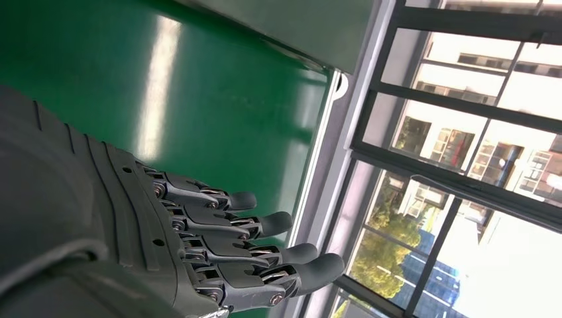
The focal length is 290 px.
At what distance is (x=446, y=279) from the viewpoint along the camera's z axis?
2512 millimetres

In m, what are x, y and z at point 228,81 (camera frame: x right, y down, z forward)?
(-0.086, -0.135, 0.471)

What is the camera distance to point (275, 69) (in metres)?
0.545

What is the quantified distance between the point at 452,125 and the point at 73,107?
2.601 meters

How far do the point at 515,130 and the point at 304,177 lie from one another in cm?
219.0

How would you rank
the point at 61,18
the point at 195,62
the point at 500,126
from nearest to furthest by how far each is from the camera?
1. the point at 61,18
2. the point at 195,62
3. the point at 500,126

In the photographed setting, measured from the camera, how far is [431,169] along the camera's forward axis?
7.758 feet

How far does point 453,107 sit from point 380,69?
0.672 metres

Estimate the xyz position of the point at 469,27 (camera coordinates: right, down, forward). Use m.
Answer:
(1.402, -1.007, 2.099)

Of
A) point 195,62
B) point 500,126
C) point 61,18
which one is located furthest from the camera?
point 500,126

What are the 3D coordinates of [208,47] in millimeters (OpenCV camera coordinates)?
(-107, -170, 419)

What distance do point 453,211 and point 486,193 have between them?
306 millimetres

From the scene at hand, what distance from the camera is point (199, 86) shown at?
1.420 feet

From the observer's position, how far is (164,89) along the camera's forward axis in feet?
1.288

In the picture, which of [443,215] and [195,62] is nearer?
[195,62]

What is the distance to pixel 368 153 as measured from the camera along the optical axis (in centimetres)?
263.3

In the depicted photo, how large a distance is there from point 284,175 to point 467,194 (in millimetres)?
2128

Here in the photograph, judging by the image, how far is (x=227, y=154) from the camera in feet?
1.723

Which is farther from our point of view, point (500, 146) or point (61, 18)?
point (500, 146)

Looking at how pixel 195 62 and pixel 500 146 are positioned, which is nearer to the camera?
pixel 195 62

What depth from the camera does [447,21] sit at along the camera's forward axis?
2.169 meters

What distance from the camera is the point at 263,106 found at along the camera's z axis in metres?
0.556

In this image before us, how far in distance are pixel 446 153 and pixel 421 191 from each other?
1.300 ft
